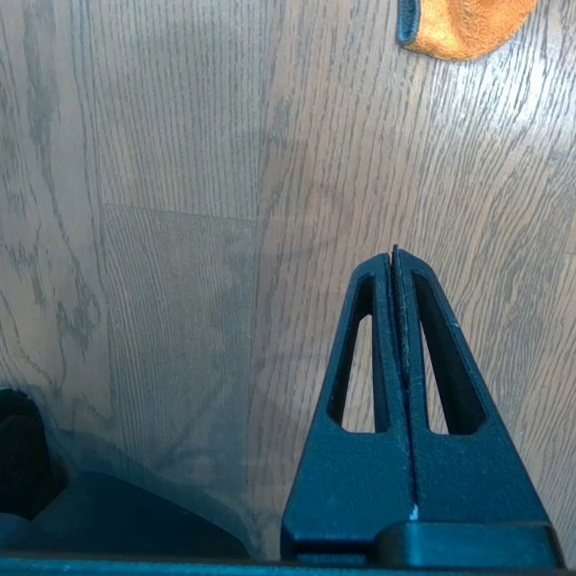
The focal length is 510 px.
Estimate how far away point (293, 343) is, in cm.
46.2
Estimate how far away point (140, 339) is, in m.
0.46
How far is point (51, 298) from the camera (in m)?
0.45
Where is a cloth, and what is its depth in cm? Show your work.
Pixel: (449, 29)
Endpoints: (398, 30), (518, 30)
Span in the image = 518 - 398 = 120 px
Real span ~ 8.3 cm
Depth = focal length * real span / span in the image = 510 * 8.3 / 120 = 35.3 cm
